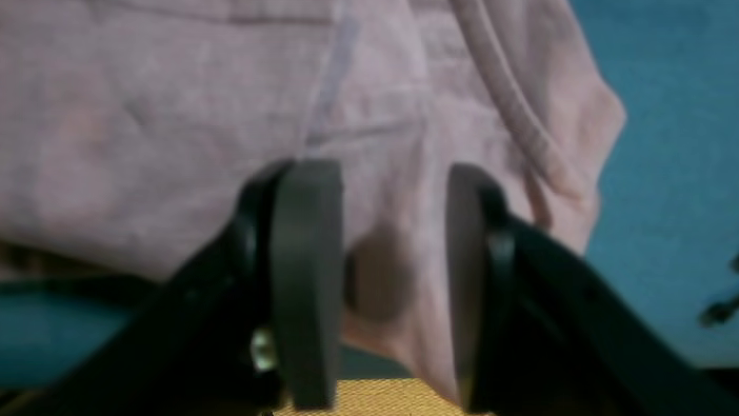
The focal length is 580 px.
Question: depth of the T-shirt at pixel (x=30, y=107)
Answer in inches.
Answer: 6.0 inches

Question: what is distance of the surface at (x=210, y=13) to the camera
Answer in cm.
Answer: 14.6 centimeters

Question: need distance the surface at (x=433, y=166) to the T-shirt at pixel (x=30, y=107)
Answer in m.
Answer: 0.104 meters

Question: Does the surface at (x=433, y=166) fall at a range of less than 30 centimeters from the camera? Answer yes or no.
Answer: yes

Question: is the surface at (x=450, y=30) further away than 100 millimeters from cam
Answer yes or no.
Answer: yes

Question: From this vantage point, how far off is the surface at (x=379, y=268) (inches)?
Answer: 5.2 inches

